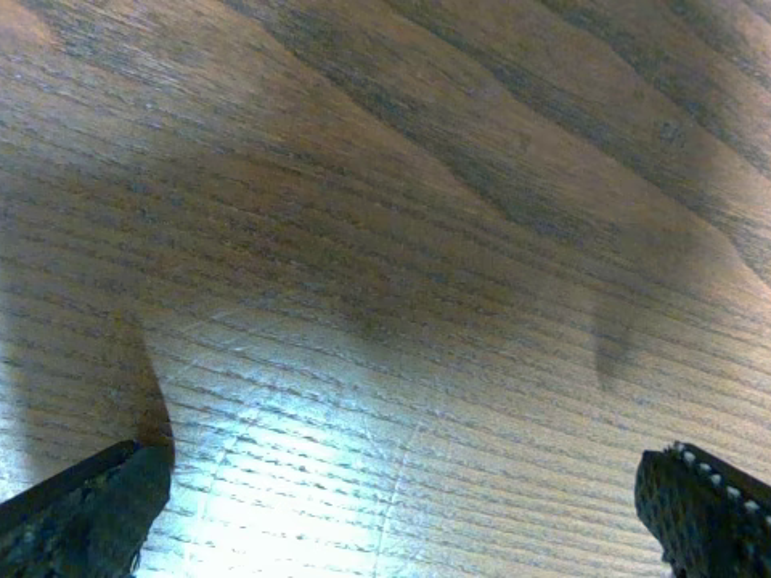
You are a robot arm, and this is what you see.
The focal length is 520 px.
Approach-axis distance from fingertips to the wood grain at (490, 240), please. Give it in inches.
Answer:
Still 1.0 in.
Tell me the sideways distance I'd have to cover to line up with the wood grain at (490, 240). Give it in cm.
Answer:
Maybe 1.7 cm right.
